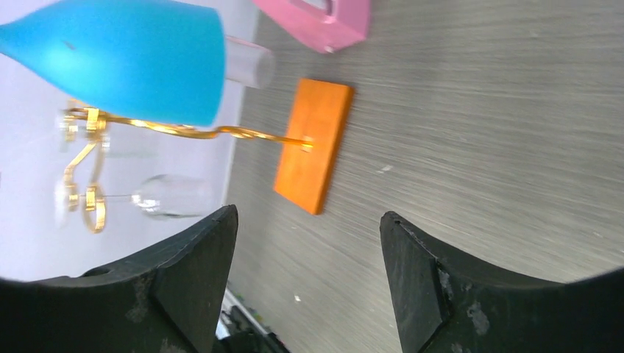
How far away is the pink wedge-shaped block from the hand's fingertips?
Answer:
It measures 38.9 centimetres.
